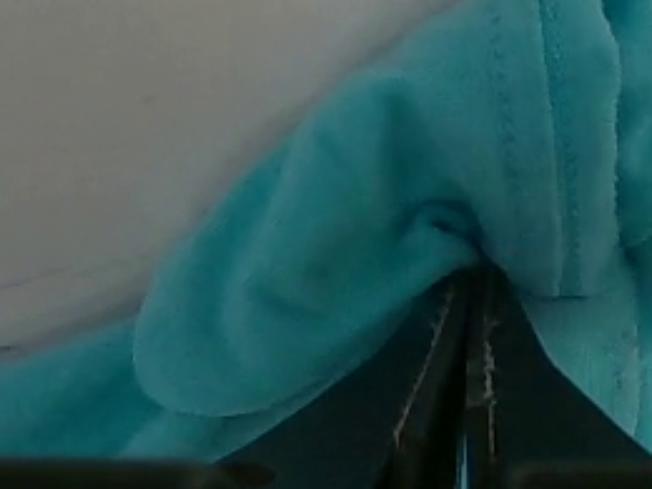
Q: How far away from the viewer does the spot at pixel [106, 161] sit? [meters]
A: 0.133 m
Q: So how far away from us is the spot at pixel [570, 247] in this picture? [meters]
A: 0.139 m
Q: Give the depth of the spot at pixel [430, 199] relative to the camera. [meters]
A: 0.139 m
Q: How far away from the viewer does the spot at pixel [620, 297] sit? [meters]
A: 0.149 m
